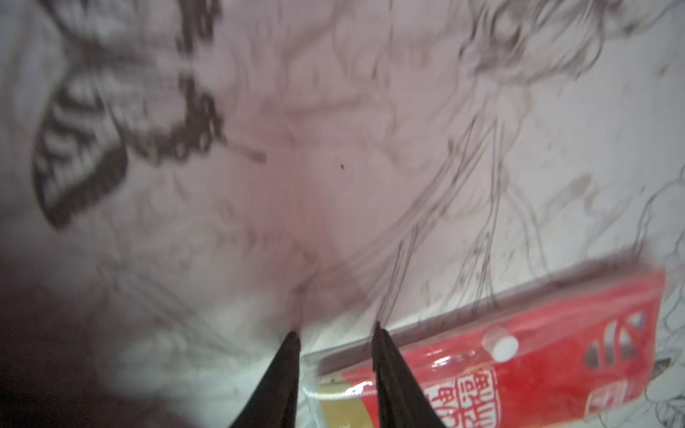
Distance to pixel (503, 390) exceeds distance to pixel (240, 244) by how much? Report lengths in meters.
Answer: 0.026 metres
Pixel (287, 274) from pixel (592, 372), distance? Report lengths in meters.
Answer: 0.154 metres
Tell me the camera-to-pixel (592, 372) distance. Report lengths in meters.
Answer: 0.117 metres
